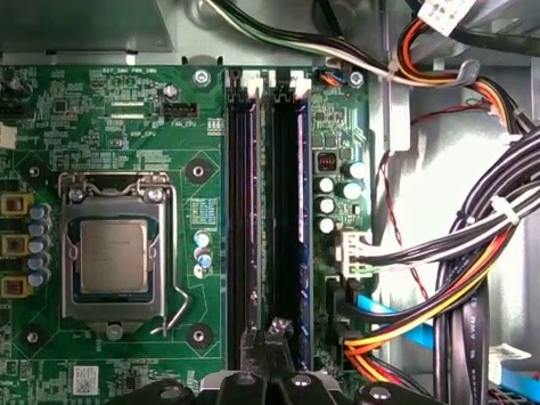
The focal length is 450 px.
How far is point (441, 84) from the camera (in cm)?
19.6
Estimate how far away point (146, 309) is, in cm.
20.1
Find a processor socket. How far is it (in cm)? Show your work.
Position in the image: (115, 259)
Endpoints: (113, 219), (113, 293)
Span in pixels = 293 - 219 = 74 px
Real span ~ 3.3 cm
Depth = focal length * real span / span in pixels = 450 * 3.3 / 74 = 20.1 cm
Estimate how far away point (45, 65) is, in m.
0.209
